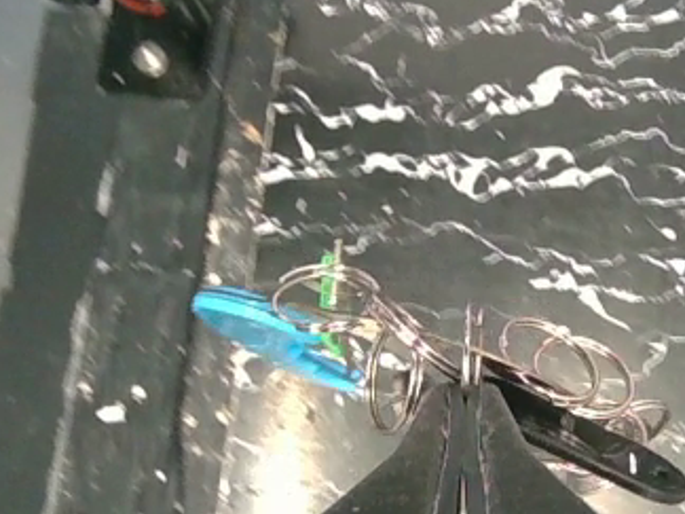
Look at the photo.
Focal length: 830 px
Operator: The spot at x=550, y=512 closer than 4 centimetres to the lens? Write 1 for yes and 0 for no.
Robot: 0
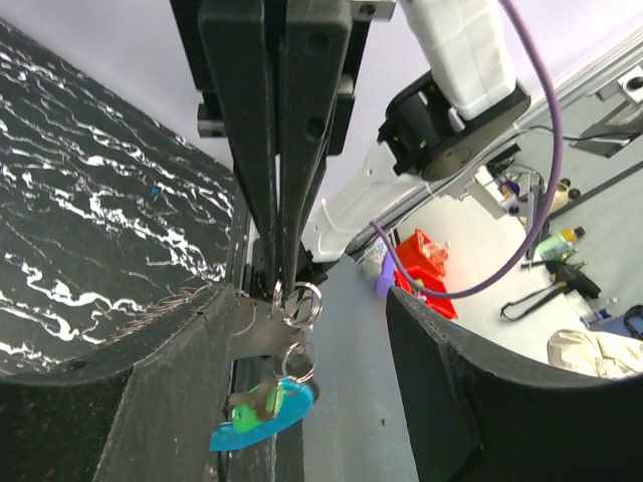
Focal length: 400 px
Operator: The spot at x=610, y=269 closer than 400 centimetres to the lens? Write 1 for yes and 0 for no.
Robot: 1
